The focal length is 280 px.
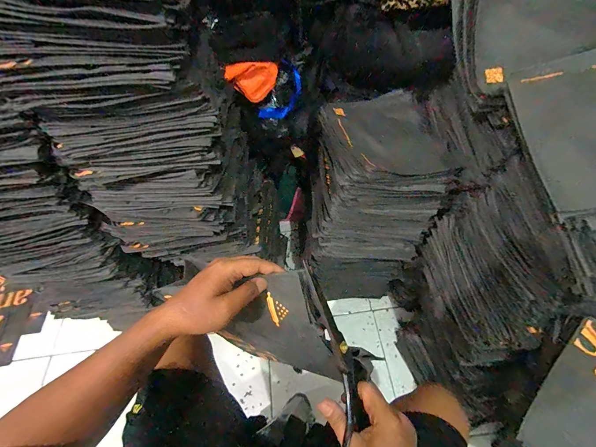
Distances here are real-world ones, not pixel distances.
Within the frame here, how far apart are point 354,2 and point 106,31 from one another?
57.3 cm

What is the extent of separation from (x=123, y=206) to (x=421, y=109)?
79.4 cm

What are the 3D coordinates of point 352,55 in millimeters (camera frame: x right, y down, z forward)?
(154, -474, 791)

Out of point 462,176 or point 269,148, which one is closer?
point 462,176

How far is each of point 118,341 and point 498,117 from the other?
2.679 ft

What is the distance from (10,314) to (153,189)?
1.195m

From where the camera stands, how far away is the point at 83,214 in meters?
0.615

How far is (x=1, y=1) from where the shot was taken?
34.9cm

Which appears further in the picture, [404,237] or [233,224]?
[404,237]

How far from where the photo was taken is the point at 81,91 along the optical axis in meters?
0.432

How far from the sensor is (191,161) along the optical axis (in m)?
0.536

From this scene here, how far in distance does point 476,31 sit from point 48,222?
1042 millimetres

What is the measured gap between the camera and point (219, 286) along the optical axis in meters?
0.305

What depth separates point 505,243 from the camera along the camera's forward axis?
651 millimetres

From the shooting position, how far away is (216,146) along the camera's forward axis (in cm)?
53.0

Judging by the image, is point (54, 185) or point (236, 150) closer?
point (54, 185)

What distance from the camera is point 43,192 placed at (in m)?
0.551

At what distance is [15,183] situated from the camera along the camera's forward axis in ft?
1.707

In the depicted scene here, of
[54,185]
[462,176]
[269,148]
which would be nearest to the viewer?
[54,185]

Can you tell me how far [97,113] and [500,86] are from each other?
2.538ft

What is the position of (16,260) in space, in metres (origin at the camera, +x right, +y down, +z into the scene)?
(-0.667, 0.087, 0.664)

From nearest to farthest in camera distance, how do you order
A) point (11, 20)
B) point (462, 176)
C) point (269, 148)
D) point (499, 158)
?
point (11, 20)
point (499, 158)
point (462, 176)
point (269, 148)

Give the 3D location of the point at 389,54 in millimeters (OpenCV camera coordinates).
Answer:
(248, -459, 763)
